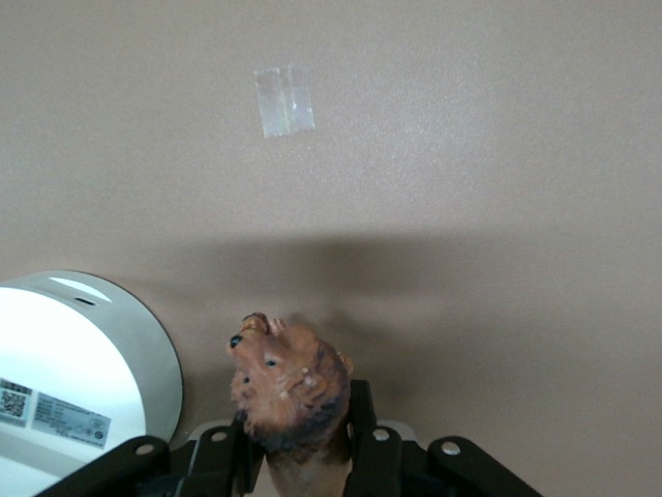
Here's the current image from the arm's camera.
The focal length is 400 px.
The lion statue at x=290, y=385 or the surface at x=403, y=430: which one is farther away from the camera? The surface at x=403, y=430.
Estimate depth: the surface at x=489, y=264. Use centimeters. 18.4 cm.
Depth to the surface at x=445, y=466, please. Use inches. 4.0 in.
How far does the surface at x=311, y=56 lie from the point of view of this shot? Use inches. 6.9 in.
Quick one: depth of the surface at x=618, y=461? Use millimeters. 194 mm.
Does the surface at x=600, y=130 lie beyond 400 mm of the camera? Nope.
